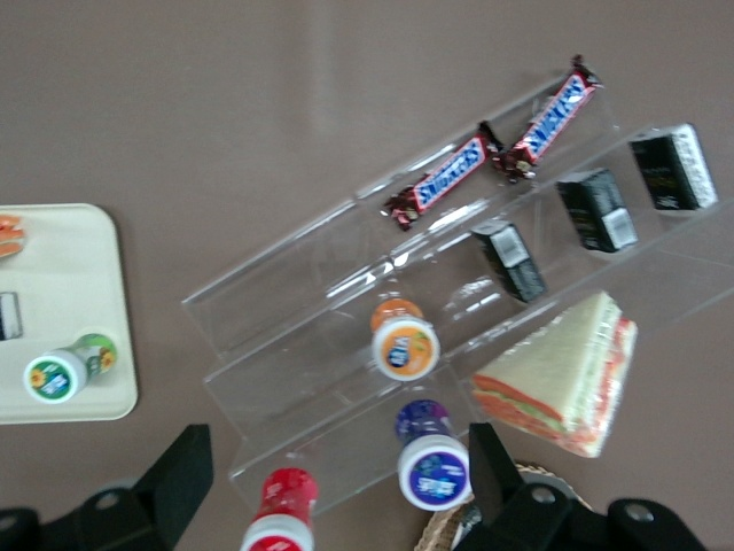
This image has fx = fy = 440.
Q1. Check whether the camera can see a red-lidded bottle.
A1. yes

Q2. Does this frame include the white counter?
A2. no

